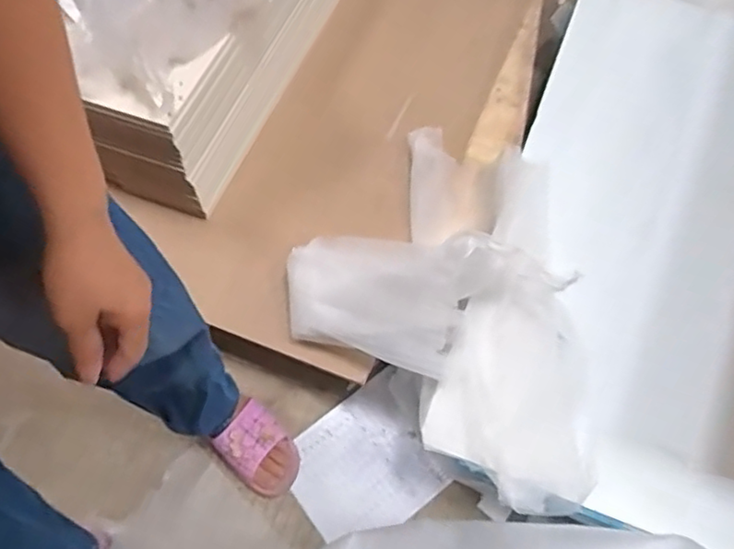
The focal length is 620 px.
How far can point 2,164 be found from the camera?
470 millimetres

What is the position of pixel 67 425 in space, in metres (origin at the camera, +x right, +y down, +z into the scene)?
(-0.500, 0.252, 1.028)

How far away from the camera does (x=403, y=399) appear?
942mm

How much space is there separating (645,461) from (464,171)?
55.3cm

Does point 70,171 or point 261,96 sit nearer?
point 70,171

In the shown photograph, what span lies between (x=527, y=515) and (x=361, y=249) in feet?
1.382

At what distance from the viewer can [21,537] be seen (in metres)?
0.730

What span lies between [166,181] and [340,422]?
0.493 metres

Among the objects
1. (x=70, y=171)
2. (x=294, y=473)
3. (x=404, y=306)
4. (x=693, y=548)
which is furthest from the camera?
(x=294, y=473)

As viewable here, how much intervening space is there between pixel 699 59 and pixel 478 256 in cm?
75.2

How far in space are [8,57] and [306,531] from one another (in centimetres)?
82.1

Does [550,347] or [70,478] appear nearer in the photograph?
[550,347]

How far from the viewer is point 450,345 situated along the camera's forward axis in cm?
90.6

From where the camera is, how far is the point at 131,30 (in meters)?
0.842

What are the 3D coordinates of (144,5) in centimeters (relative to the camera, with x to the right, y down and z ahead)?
(-30.2, -36.5, 83.4)

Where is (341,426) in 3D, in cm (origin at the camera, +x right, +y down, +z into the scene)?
(-4.2, 25.6, 103.1)

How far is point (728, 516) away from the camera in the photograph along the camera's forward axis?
0.767m

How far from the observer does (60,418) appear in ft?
3.375

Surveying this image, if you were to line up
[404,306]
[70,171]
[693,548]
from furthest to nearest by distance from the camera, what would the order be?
[404,306] > [693,548] > [70,171]

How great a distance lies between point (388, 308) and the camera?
2.897 feet

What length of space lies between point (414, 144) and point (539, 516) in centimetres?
66.2

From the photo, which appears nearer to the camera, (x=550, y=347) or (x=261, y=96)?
(x=550, y=347)

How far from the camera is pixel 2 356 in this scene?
1018 millimetres
